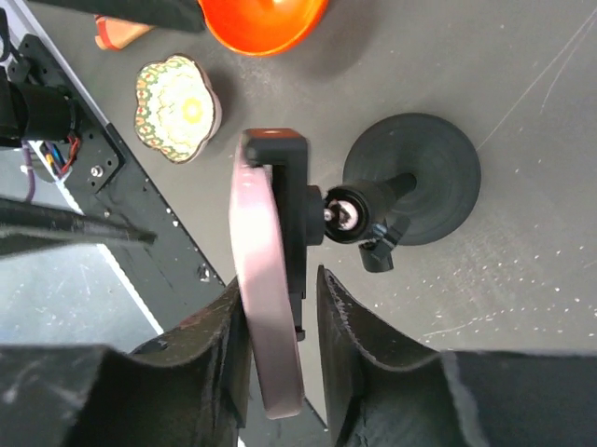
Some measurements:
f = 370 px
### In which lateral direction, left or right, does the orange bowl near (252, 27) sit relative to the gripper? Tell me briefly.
The answer is left.

